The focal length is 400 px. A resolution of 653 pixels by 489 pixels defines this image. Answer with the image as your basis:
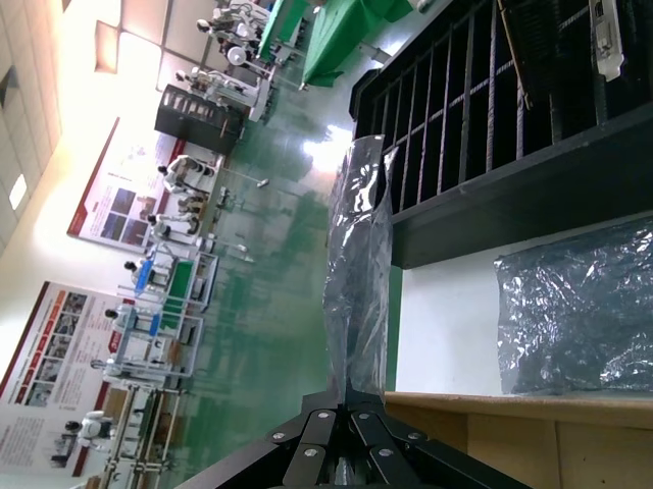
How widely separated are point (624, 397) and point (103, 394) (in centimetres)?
747.0

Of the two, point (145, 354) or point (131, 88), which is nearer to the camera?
point (145, 354)

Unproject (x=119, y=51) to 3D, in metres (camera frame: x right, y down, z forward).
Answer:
(-3.635, -3.411, 7.066)

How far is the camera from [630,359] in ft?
1.181

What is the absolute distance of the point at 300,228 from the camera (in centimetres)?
366.2

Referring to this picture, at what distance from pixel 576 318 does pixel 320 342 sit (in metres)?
2.357

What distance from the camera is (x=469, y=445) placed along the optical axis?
48.5cm

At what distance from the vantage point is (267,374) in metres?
3.367

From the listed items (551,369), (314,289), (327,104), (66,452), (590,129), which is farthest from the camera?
(66,452)

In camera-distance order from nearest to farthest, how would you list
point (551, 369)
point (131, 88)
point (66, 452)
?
1. point (551, 369)
2. point (66, 452)
3. point (131, 88)

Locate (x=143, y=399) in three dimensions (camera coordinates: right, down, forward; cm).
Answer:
(-262.2, 229.1, 577.6)

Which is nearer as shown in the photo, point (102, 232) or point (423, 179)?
point (423, 179)

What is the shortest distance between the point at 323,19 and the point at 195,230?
3652 millimetres

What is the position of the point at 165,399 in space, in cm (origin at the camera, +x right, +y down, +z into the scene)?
(-231.8, 231.4, 583.9)

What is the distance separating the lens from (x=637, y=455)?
0.340 metres

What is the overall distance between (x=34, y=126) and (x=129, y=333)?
341.5 centimetres

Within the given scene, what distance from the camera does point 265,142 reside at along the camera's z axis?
6008 millimetres

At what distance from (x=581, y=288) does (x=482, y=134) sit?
0.697ft

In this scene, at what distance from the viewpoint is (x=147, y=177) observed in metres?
7.190

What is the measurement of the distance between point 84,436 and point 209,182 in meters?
4.156

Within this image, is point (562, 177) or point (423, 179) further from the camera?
point (423, 179)

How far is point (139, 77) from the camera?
24.305ft

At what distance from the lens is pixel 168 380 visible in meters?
6.100
